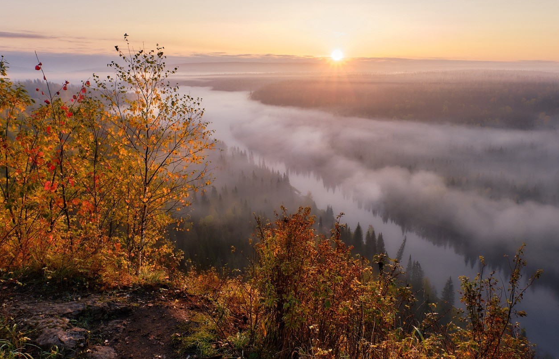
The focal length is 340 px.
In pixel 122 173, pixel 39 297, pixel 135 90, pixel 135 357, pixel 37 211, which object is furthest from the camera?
pixel 122 173

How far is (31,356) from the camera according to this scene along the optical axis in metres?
5.91

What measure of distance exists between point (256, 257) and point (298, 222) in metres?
1.95

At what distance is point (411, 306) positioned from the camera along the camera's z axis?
6.76 meters

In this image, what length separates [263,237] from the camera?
7007mm

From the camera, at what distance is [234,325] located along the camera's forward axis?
26.1 feet

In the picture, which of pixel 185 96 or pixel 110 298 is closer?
pixel 110 298

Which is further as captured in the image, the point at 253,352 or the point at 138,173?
the point at 138,173

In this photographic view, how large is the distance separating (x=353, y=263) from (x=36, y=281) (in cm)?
769

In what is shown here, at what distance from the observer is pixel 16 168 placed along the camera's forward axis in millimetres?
10752

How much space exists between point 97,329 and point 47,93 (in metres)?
10.1

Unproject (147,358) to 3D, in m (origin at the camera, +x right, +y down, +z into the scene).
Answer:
(-2.53, 3.44, 6.76)

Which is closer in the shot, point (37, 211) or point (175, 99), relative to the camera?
point (37, 211)

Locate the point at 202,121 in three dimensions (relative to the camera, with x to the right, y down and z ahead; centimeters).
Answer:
(-363, -281, 1623)

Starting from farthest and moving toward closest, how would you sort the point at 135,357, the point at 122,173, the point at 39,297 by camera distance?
the point at 122,173 > the point at 39,297 > the point at 135,357

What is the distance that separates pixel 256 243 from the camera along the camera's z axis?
6.80 meters

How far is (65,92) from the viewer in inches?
552

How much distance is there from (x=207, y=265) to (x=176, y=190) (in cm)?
6092

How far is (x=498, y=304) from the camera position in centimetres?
654

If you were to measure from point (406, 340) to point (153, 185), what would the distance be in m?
13.9

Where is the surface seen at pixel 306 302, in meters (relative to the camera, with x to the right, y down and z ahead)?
(0.55, 2.37, 6.64)

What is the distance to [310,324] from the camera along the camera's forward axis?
6.69m

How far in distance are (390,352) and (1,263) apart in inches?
367
